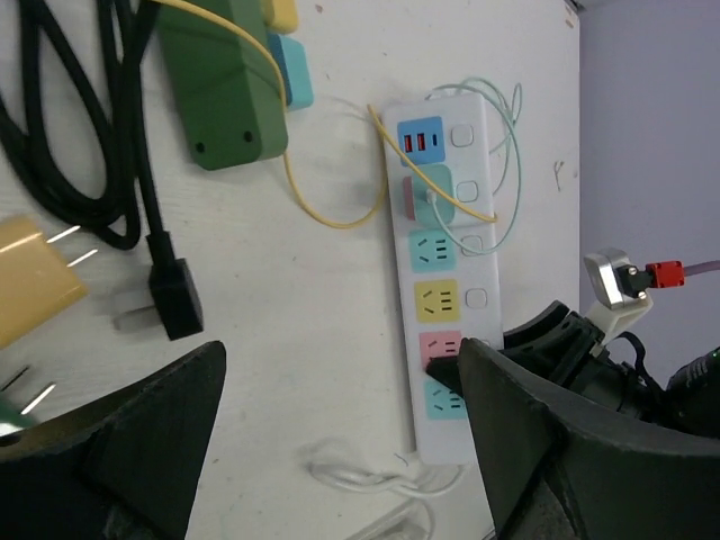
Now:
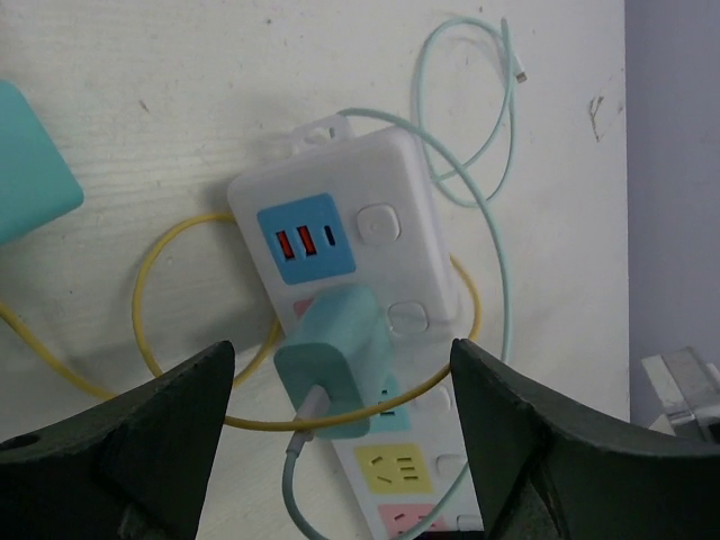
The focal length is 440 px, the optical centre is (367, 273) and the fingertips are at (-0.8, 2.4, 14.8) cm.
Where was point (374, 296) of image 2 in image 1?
[451, 175]
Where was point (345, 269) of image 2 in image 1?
[439, 159]
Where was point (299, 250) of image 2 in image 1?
[415, 147]
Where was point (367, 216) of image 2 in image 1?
[458, 130]
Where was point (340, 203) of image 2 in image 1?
[445, 122]
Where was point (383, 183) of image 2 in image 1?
[469, 114]
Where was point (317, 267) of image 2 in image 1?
[423, 157]
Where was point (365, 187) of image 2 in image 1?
[460, 114]
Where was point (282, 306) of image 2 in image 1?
[397, 182]
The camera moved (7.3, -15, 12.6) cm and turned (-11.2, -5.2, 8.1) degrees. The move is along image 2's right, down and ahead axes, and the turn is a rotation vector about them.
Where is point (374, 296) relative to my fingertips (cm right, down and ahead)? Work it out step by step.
Same point in image 1: (451, 175)
Lens distortion: small
Without the rotation = (451, 175) rotated by (11.2, 5.2, -8.1) degrees = (478, 61)
Disparity in y = 61 - 296 = -235 px
Pixels from centre = 61 - 273 = -212 px
Depth = (focal length · move down - pixels from centre · move ahead) / disparity = (440 · (-15) - (-212) · 12.6) / (-235) = (-6600 - (-2671.2)) / (-235) = -3928.8 / (-235) = 16.7 cm
Right of the camera = (x - centre x) · depth / focal length = (374 - 367) · 16.7 / 440 = 0.3 cm
Down from the camera = (y - centre y) · depth / focal length = (296 - 273) · 16.7 / 440 = 0.9 cm
From the fingertips = (right, down, depth) - fingertips = (0.3, 0.9, 16.7) - (-0.8, 2.4, 14.8) = (1.1, -1.5, 1.9) cm
Would closing now pinch that exact spot? no
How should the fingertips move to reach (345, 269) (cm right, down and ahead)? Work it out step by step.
Same point in image 1: (439, 159)
Lens distortion: small
Without the rotation = (439, 159) rotated by (11.2, 5.2, -8.1) degrees = (463, 45)
Disparity in y = 45 - 269 = -224 px
Pixels from centre = 45 - 273 = -228 px
Depth = (focal length · move down - pixels from centre · move ahead) / disparity = (440 · (-15) - (-228) · 12.6) / (-224) = (-6600 - (-2872.8)) / (-224) = -3727.2 / (-224) = 16.6 cm
Right of the camera = (x - centre x) · depth / focal length = (345 - 367) · 16.6 / 440 = -0.8 cm
Down from the camera = (y - centre y) · depth / focal length = (269 - 273) · 16.6 / 440 = -0.2 cm
From the fingertips = (right, down, depth) - fingertips = (-0.8, -0.2, 16.6) - (-0.8, 2.4, 14.8) = (0.0, -2.6, 1.8) cm
Would closing now pinch that exact spot? no
